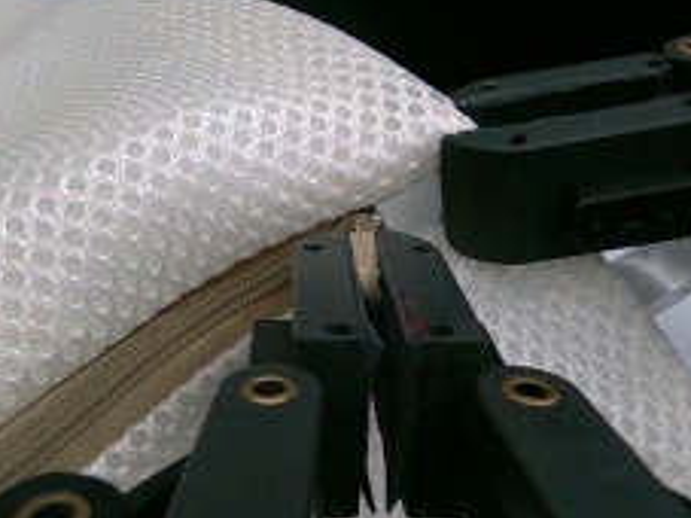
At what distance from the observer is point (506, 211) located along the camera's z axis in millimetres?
112

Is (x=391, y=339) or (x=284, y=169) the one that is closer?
(x=391, y=339)

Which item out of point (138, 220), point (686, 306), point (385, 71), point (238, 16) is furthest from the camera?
point (686, 306)

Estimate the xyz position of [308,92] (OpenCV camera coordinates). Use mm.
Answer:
(-7, -29, 114)

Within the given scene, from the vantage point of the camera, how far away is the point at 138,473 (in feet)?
0.320

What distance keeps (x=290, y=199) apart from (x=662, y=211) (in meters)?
0.067

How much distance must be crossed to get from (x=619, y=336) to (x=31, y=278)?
0.313 ft

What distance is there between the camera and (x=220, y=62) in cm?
12.7

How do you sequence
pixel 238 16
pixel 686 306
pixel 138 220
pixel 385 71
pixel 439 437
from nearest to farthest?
pixel 439 437 < pixel 138 220 < pixel 385 71 < pixel 238 16 < pixel 686 306

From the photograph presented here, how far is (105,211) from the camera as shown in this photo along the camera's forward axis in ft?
0.317

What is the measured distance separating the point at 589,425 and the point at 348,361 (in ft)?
0.084

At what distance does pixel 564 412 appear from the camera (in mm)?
67

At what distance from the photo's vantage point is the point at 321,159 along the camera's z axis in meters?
0.109

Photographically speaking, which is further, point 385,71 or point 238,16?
point 238,16

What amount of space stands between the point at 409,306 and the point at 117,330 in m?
0.044

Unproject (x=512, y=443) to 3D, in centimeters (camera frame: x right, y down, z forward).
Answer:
(1.5, 1.7, 6.2)

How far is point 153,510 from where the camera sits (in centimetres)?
6.5

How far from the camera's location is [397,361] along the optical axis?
0.261ft

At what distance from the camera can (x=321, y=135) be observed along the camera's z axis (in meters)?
0.110

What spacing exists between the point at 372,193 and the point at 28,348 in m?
0.060

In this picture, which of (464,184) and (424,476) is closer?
(424,476)

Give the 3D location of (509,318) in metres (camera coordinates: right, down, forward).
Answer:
(0.027, 0.010, 0.112)
